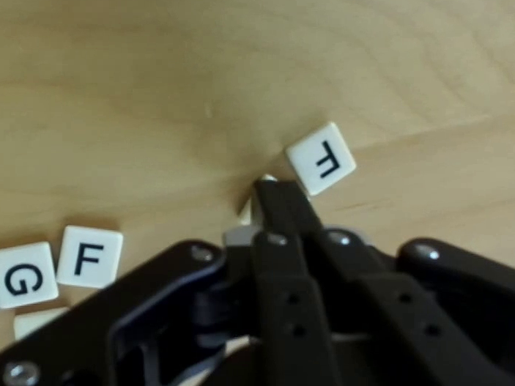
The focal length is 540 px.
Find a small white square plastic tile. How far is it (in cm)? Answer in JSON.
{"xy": [89, 255], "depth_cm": 17.0}
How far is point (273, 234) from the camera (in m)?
0.130
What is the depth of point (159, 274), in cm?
11.3
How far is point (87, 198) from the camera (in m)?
0.171
